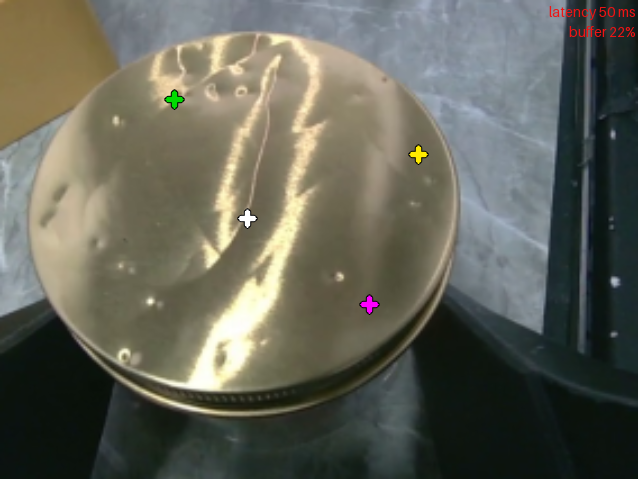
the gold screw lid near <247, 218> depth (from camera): 9 centimetres
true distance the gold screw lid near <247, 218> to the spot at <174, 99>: 3 centimetres
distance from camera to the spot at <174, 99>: 10 centimetres
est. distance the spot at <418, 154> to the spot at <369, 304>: 3 centimetres
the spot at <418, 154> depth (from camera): 9 centimetres
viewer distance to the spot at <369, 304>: 8 centimetres
